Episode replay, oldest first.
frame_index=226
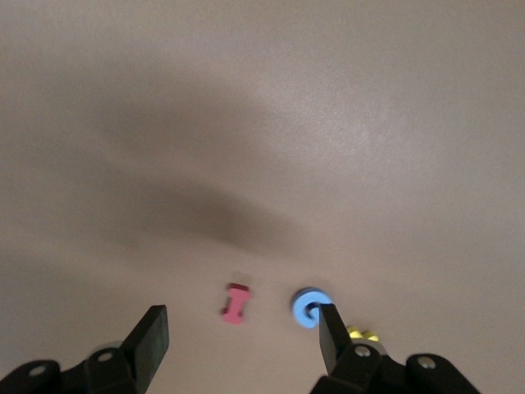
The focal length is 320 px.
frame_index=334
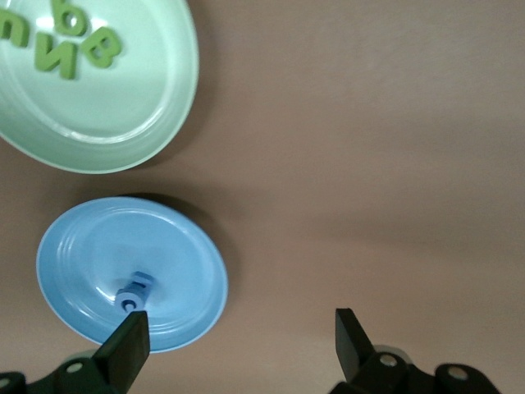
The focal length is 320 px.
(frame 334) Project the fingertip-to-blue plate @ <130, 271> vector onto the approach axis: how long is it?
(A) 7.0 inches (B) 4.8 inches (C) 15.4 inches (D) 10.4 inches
(A)
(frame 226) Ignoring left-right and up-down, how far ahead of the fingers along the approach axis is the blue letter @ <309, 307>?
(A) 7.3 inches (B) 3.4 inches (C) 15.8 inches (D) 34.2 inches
(B)
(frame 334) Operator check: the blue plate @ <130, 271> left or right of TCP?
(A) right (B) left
(B)
